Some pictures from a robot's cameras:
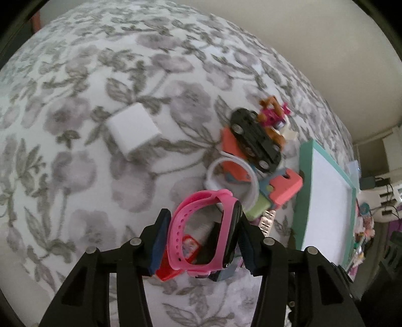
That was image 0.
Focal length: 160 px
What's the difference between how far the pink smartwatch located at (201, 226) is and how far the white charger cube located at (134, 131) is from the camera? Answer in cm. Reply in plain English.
Around 2.8 cm deeper.

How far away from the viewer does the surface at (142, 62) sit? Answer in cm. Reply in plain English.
About 17.2 cm.

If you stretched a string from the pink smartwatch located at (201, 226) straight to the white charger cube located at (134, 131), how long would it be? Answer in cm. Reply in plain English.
Looks like 11.6 cm.

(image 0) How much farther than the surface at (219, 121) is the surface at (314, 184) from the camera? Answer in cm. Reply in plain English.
Something like 4.0 cm.

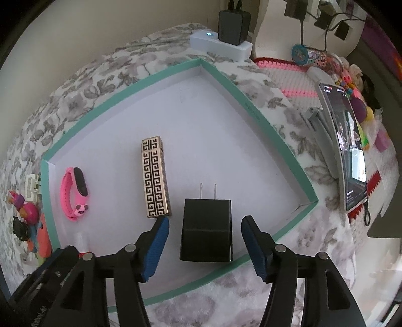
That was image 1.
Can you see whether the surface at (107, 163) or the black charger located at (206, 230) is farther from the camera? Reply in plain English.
Probably the surface at (107, 163).

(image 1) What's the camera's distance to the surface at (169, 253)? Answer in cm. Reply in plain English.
Roughly 13.5 cm from the viewpoint.

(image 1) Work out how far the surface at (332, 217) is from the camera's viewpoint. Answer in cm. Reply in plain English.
That's 13.8 cm.

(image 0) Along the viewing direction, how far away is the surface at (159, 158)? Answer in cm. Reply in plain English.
15.7 cm from the camera.

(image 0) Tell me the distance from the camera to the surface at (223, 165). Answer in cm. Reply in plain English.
The depth is 16.9 cm.

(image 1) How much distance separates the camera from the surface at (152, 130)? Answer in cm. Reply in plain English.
Estimated at 17.1 cm.

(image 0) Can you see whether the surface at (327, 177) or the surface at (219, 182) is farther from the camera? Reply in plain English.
the surface at (327, 177)

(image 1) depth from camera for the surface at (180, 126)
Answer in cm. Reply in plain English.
I'd estimate 17.1 cm.

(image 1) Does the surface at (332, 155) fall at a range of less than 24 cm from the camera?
Yep

